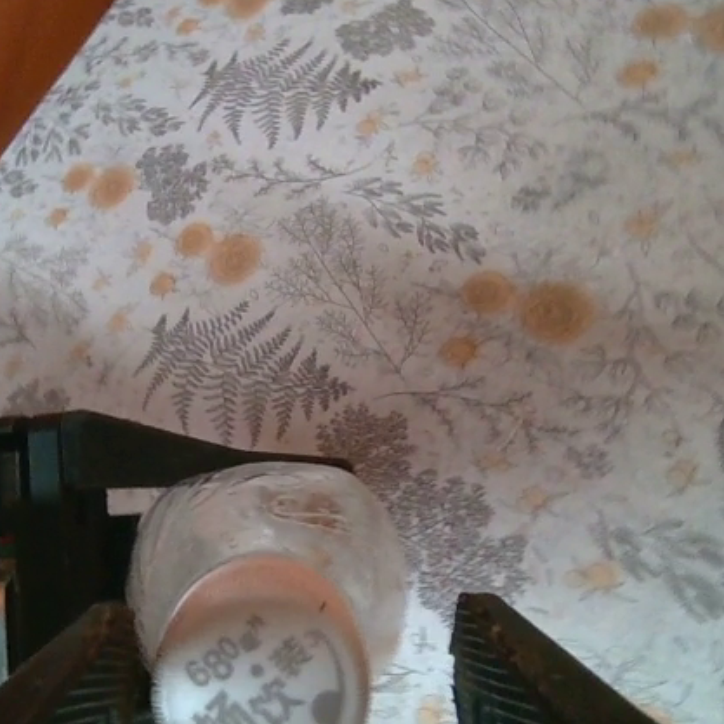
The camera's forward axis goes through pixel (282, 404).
Work out the vector from the gripper's fingertips to the bottle, giving x, y, z in centimeters along the camera axes x right, y down, z forward. [-0.4, -0.8, -0.8]
